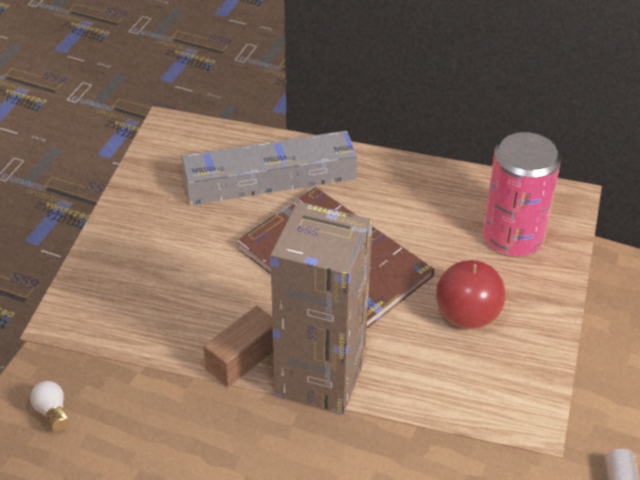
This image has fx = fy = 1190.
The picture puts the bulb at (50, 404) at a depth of 43.0 inches.
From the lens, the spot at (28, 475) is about 42.0 inches away.
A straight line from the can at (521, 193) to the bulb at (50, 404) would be 19.6 inches long.
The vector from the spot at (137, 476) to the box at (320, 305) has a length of 9.1 inches.
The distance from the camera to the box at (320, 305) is 40.0 inches.
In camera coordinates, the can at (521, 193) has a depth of 46.8 inches.
